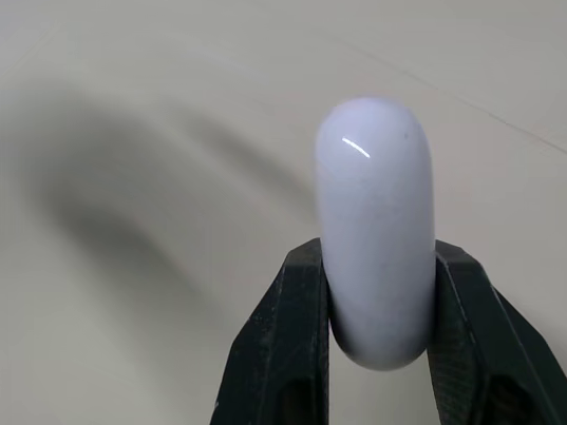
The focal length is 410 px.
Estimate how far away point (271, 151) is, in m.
0.226
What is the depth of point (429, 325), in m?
0.075
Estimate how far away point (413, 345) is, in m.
0.073
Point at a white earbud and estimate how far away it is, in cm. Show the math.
Location: (373, 155)
Endpoints: (370, 98), (382, 370)
Size in pixels = √((382 - 370)² + (370 - 98)²) = 272 px
Actual size ≈ 4.8 cm
Distance from the camera = focal length × actual size / size in pixels = 410 × 4.8 / 272 = 7.2 cm
